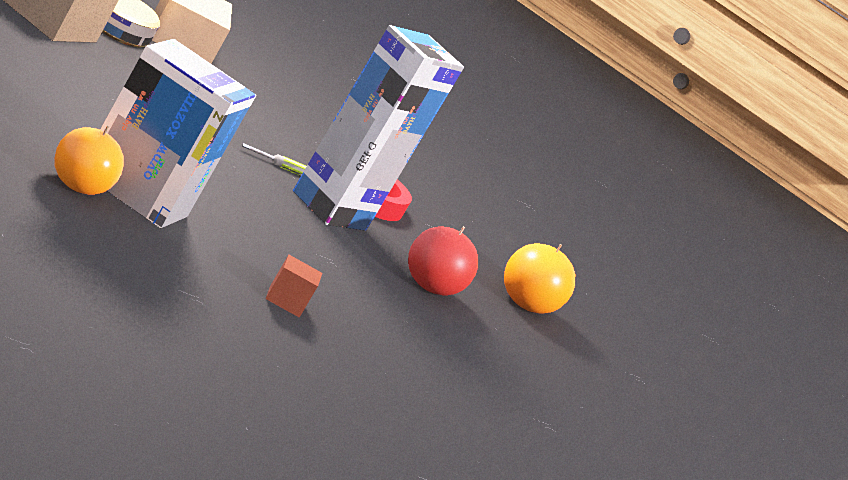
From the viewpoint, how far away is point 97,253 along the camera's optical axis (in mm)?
2266

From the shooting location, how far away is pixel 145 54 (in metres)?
2.37

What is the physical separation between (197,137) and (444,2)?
1.50m

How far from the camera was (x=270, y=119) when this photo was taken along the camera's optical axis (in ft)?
9.41

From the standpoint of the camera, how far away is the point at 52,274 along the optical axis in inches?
85.58

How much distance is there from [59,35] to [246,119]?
252 millimetres

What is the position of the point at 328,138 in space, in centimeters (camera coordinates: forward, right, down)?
(266.7, -10.7, -11.4)

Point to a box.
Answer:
[194, 24]

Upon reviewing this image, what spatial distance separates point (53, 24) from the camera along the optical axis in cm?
270.3

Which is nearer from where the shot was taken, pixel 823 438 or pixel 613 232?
pixel 823 438

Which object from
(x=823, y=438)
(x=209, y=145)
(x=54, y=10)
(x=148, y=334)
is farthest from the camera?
(x=823, y=438)

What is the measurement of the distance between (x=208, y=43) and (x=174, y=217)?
1.712 feet

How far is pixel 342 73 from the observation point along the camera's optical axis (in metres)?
3.19

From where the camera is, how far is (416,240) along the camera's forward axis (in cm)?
263.4

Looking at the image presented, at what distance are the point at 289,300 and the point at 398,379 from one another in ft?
0.44

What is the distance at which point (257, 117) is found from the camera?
2.85 meters

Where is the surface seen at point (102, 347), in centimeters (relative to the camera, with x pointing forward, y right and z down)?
(209.9, -28.5, 9.5)

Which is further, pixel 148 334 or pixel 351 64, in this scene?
pixel 351 64
